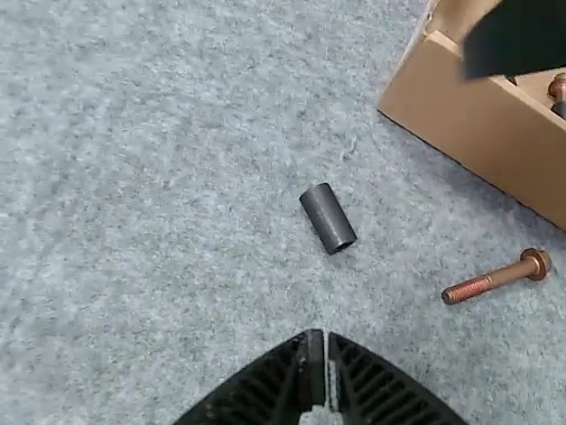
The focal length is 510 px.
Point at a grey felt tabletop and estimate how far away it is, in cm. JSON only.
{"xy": [135, 165], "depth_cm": 24.7}
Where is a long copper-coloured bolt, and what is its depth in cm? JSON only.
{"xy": [494, 280], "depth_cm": 27.8}
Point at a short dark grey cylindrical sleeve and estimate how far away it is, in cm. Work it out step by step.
Position in the image: (326, 216)
Opposite edges: (310, 186), (343, 248)
Span in pixels = √((343 − 310)² + (248 − 186)²) = 70 px
True span ≈ 3.6 cm
Distance = focal length × true span ÷ span in pixels = 510 × 3.6 ÷ 70 = 26.2 cm
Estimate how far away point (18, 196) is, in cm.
22.5
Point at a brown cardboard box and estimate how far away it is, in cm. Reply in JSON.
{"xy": [528, 154], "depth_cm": 27.6}
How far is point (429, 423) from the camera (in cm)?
9.7
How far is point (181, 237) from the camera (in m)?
0.240
